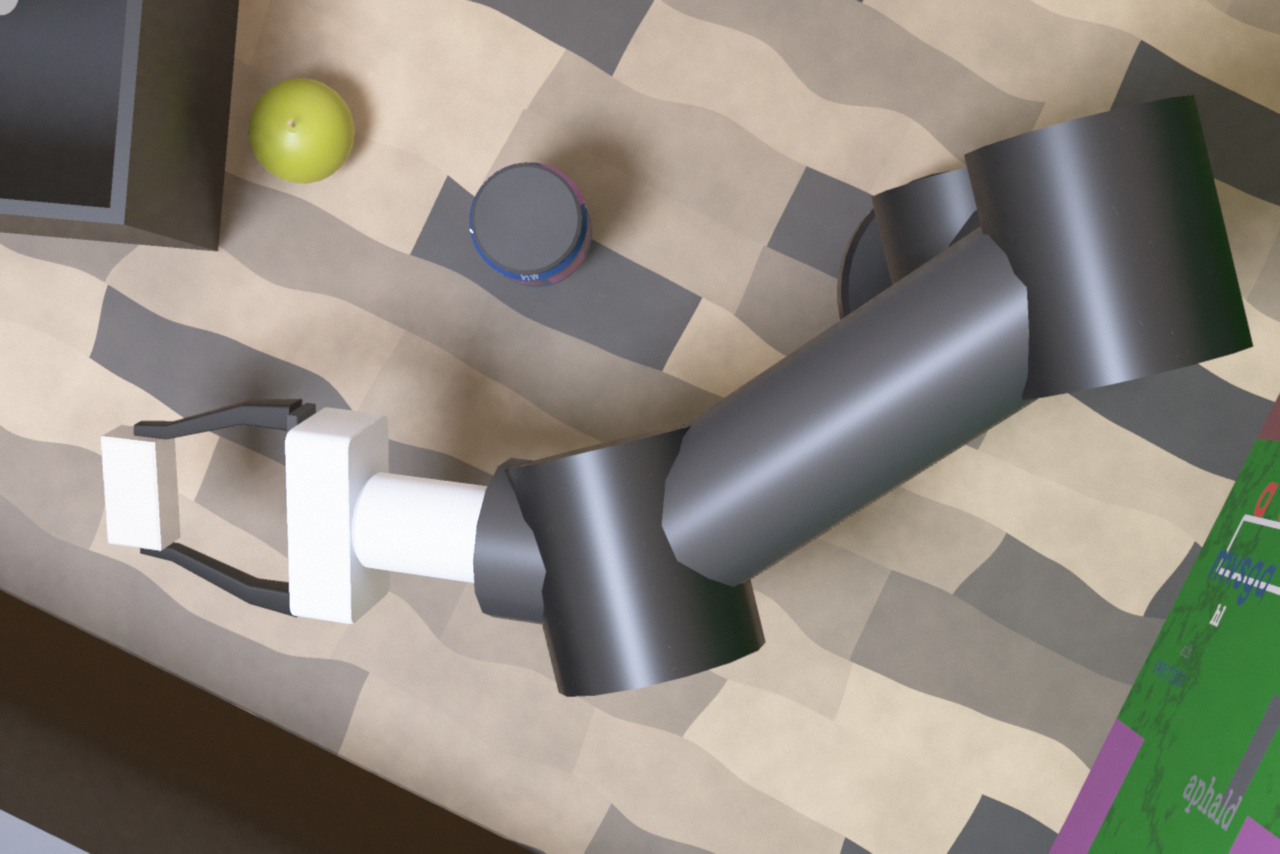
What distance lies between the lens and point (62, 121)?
123.9 centimetres

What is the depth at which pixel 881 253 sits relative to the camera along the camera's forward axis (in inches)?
47.45

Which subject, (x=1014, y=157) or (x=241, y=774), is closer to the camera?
(x=1014, y=157)

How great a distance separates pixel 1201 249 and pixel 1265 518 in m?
0.303

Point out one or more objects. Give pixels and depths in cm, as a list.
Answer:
- jar [531, 224]: 113.1 cm

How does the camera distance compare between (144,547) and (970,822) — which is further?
(970,822)

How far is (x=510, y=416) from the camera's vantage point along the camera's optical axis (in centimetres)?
124.4

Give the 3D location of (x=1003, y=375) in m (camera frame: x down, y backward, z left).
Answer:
(-0.023, -0.930, -0.162)

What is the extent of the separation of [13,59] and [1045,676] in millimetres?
714

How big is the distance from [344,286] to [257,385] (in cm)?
7.9

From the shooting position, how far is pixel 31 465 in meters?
1.247

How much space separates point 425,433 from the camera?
1.245 m

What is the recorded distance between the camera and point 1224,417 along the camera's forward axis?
1241 millimetres

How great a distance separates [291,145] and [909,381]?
16.88 inches

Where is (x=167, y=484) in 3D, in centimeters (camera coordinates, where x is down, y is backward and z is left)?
(3.0, -110.1, 24.9)

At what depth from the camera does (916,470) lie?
967 mm

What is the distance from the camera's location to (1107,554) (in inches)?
48.95

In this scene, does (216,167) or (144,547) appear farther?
(216,167)
